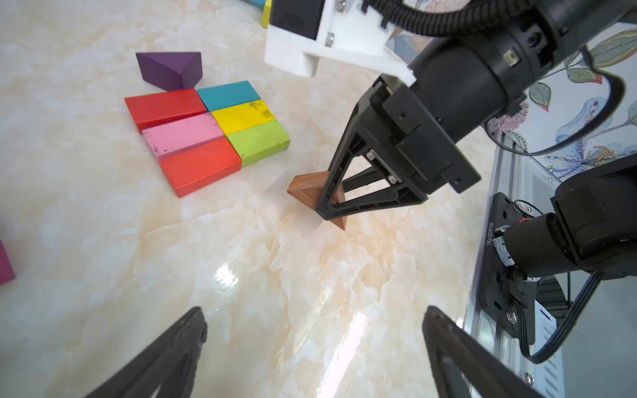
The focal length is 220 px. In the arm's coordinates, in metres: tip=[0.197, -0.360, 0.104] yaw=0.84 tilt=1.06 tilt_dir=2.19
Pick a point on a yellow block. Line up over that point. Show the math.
Yellow block: at (237, 118)
Going straight down, the gripper lands at: (271, 329)
Offset right in the image ≈ -0.056 m
Offset up in the image ≈ 0.178 m
Image right, in the arm's axes = (cos(yaw), sin(yaw)) = (cos(0.84), sin(0.84)) = (0.667, 0.745)
Image up, in the arm's axes = (-sin(yaw), cos(yaw)) = (-0.745, 0.667)
Move = offset right × image right + offset up × image up = -0.056 × (0.667, 0.745) + 0.178 × (-0.745, 0.667) = (-0.170, 0.077) m
Goal = tip + move = (0.197, -0.360) + (-0.170, 0.077) = (0.027, -0.283) m
Distance to move = √((-0.170)² + 0.077²) = 0.187 m
Lined up already (within 0.02 m)? 0.187 ≥ 0.02, so no
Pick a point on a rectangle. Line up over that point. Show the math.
Rectangle: at (173, 137)
Going straight down, the gripper lands at: (271, 329)
Offset right in the image ≈ -0.104 m
Offset up in the image ≈ 0.137 m
Image right, in the arm's axes = (cos(yaw), sin(yaw)) = (cos(0.84), sin(0.84)) = (0.667, 0.745)
Image up, in the arm's axes = (-sin(yaw), cos(yaw)) = (-0.745, 0.667)
Move = offset right × image right + offset up × image up = -0.104 × (0.667, 0.745) + 0.137 × (-0.745, 0.667) = (-0.171, 0.014) m
Goal = tip + move = (0.197, -0.360) + (-0.171, 0.014) = (0.026, -0.346) m
Distance to move = √((-0.171)² + 0.014²) = 0.172 m
Lined up already (within 0.02 m)? 0.172 ≥ 0.02, so no
